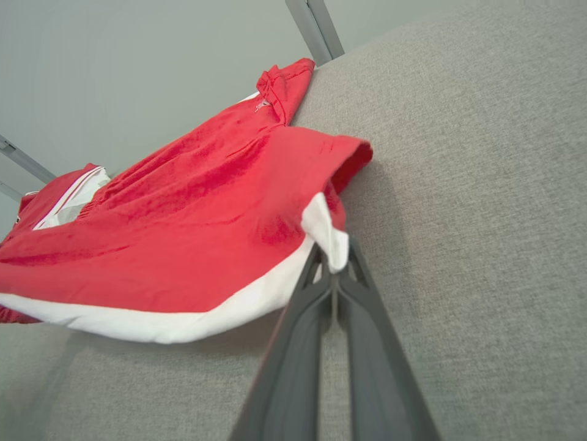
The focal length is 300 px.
distance camera to the garment @ [177, 233] (mm): 228
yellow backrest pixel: can't see any yellow backrest
the surface at [27, 362] distance to camera (mm): 280
